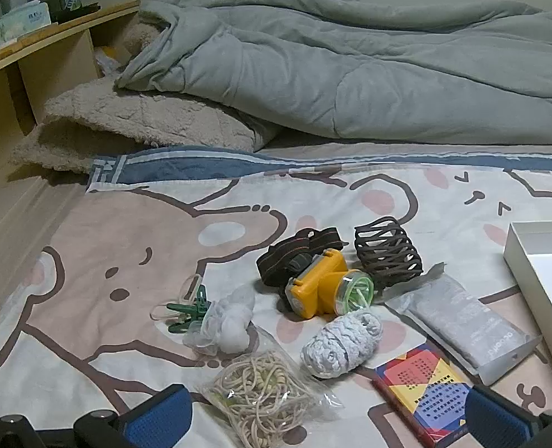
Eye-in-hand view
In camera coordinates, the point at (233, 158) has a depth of 0.688 meters.
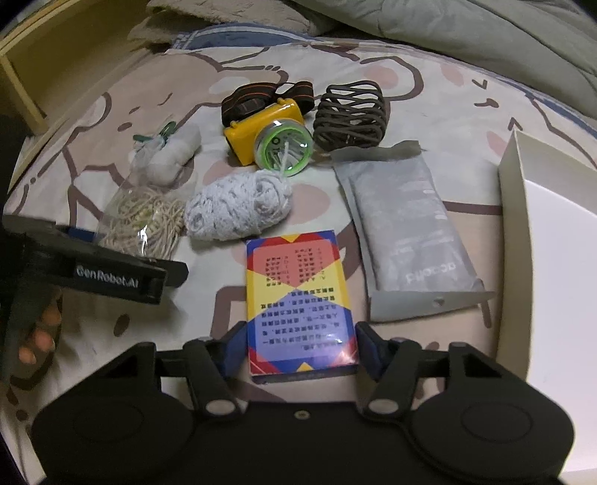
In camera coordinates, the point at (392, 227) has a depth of 0.180 meters.
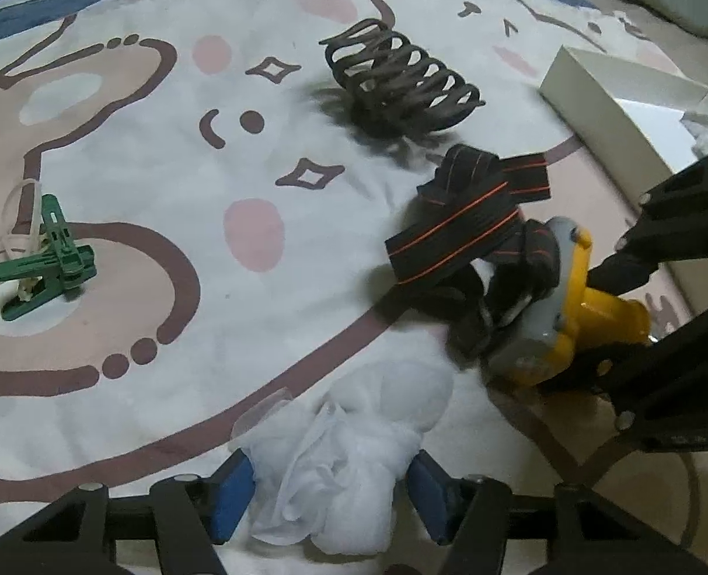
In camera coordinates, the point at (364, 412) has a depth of 0.143 meters.
